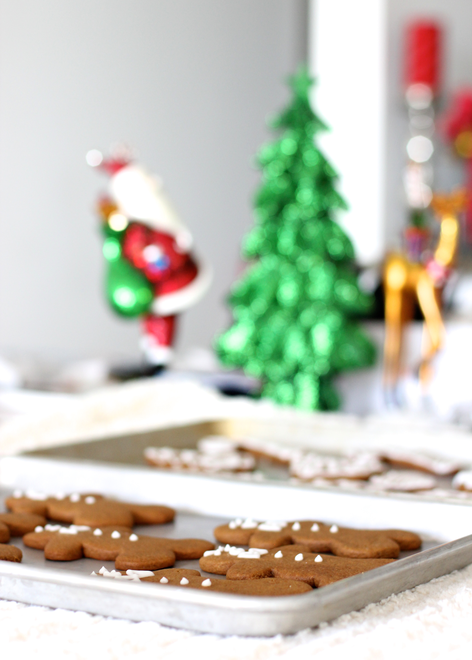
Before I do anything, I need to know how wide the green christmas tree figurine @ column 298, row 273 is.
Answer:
The green christmas tree figurine @ column 298, row 273 is roughly 120 millimeters across.
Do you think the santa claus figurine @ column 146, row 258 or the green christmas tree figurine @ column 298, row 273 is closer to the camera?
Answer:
Checking the santa claus figurine @ column 146, row 258 against the green christmas tree figurine @ column 298, row 273, the one with less depth is the santa claus figurine.
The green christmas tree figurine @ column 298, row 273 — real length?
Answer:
Judging from the image, the green christmas tree figurine @ column 298, row 273 is about 329 millimeters long.
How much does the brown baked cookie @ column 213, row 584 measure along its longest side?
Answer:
Along its longest axis, the brown baked cookie @ column 213, row 584 measures 100 millimeters.
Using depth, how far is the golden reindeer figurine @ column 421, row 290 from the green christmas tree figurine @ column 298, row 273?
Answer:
A straight line from the golden reindeer figurine @ column 421, row 290 to the green christmas tree figurine @ column 298, row 273 would be 134 millimeters long.
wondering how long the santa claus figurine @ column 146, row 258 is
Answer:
End to end, the santa claus figurine @ column 146, row 258 spans about 176 millimeters.
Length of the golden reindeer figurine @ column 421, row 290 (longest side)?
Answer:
The estimated length of the golden reindeer figurine @ column 421, row 290 is 193 millimeters.
